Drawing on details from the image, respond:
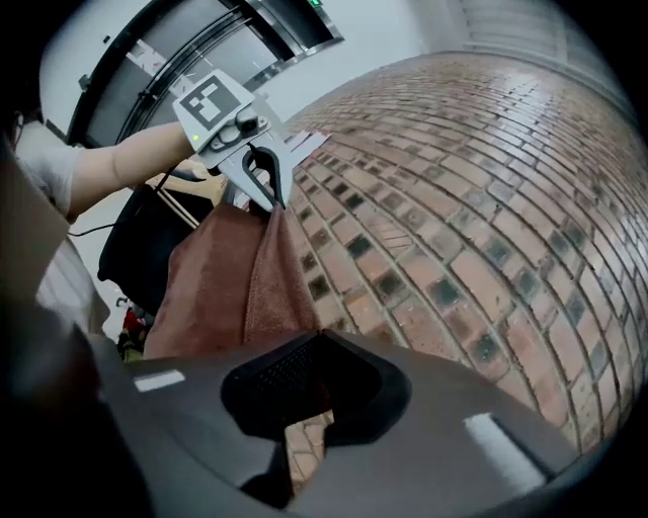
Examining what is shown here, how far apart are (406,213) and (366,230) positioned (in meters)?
0.089

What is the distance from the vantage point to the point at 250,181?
177 millimetres

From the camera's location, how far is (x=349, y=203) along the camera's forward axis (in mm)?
371

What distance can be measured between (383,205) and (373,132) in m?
0.389

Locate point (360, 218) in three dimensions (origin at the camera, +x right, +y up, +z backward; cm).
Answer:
(8.3, 8.7, -33.5)

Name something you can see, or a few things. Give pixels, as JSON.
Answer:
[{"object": "cloth", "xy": [232, 284]}]

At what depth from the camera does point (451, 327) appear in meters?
0.171

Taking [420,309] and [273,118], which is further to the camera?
[273,118]

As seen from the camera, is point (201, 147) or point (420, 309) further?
point (420, 309)

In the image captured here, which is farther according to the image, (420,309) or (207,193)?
(207,193)

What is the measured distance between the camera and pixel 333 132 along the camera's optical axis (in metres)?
0.626

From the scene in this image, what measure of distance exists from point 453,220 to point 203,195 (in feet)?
2.009

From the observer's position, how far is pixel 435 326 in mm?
183

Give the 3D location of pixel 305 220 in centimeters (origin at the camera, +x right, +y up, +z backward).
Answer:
(-5.4, 10.5, -43.3)

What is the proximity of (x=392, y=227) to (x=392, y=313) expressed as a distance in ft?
0.535

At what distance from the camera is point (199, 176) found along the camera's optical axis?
369mm

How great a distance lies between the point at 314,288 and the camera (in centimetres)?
32.1

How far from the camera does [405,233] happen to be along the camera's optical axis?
0.267 m
